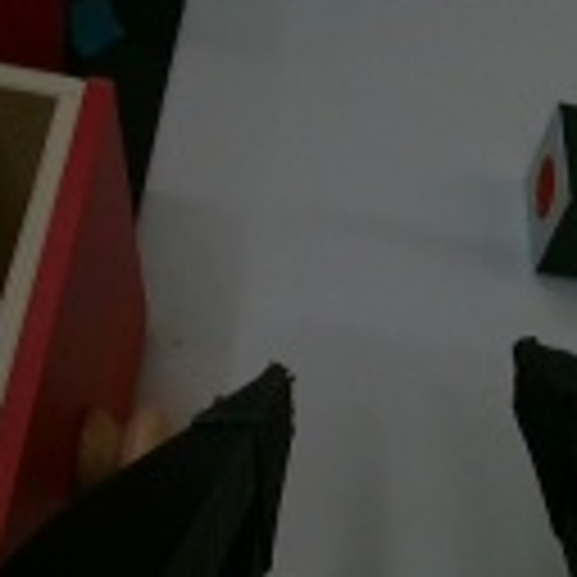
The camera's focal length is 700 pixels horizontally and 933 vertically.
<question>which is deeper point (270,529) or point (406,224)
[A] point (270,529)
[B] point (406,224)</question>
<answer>[B]</answer>
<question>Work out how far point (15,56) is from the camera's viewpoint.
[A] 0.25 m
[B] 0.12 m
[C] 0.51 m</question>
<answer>[A]</answer>
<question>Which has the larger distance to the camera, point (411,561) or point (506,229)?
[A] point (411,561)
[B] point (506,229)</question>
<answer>[B]</answer>
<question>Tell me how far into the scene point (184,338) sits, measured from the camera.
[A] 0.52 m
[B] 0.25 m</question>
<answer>[B]</answer>
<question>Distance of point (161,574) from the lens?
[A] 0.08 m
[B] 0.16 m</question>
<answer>[A]</answer>
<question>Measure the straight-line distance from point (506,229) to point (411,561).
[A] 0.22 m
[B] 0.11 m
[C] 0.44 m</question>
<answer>[B]</answer>
